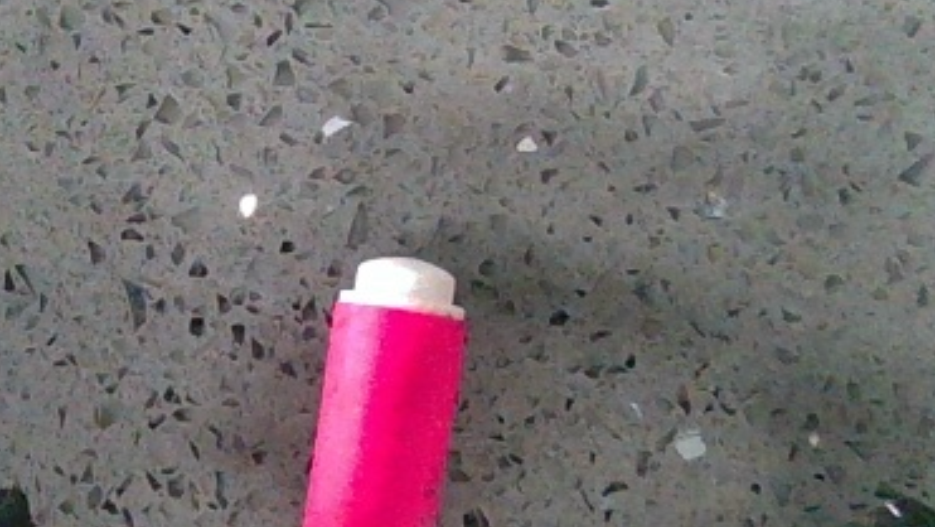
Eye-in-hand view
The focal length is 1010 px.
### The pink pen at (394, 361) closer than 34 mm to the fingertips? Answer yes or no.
yes

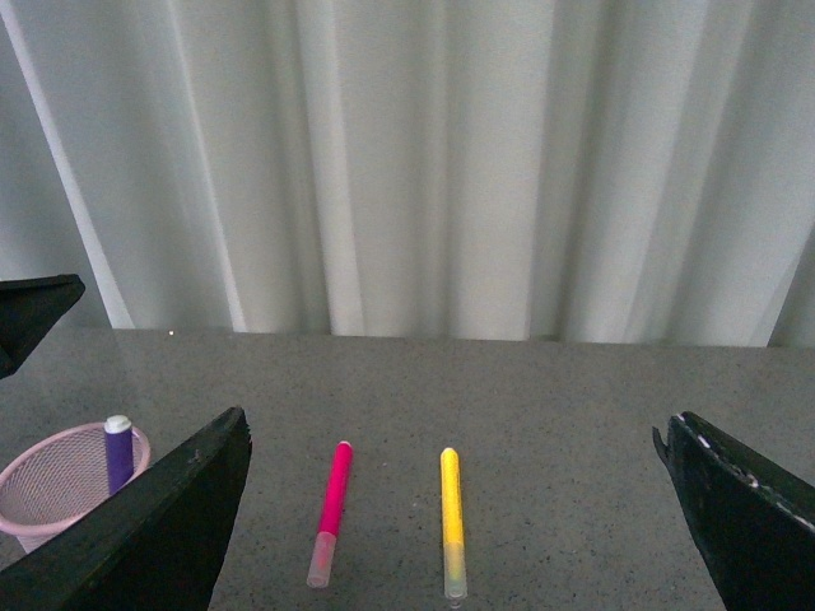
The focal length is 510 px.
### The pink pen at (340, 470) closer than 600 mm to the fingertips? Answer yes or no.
yes

